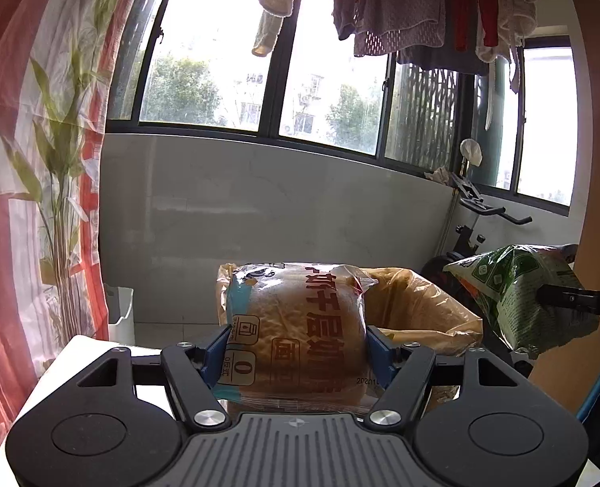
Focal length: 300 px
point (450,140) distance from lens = 7 ft
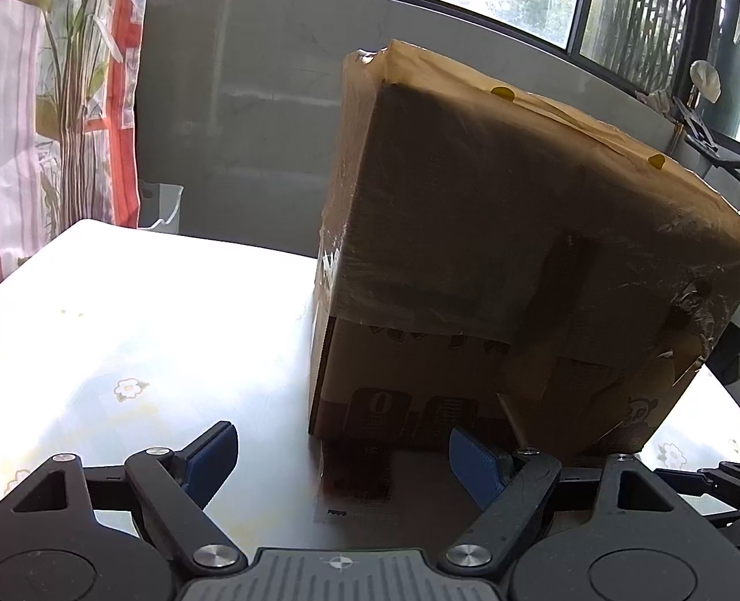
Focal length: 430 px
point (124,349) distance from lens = 1 ft
